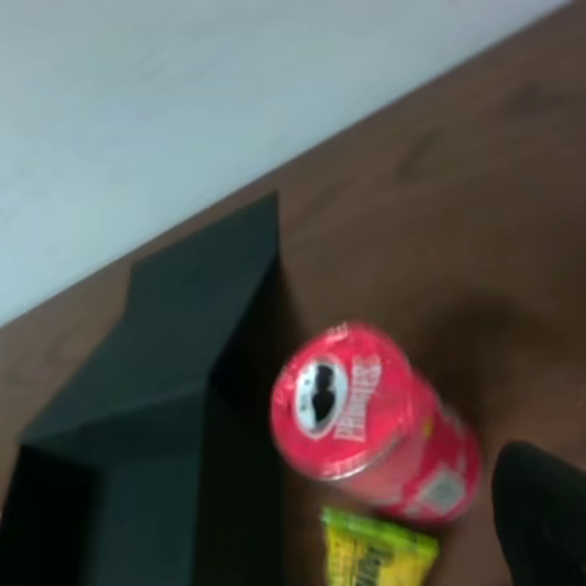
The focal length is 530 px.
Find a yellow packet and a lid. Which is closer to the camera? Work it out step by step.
Yellow packet: pixel (381, 554), depth ≈ 25.5 cm
Lid: pixel (352, 397), depth ≈ 22.9 cm
Compare the depths: 22.9 < 25.5
Answer: lid
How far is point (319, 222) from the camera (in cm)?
44.4
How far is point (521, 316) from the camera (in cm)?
30.2
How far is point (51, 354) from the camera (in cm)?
61.0
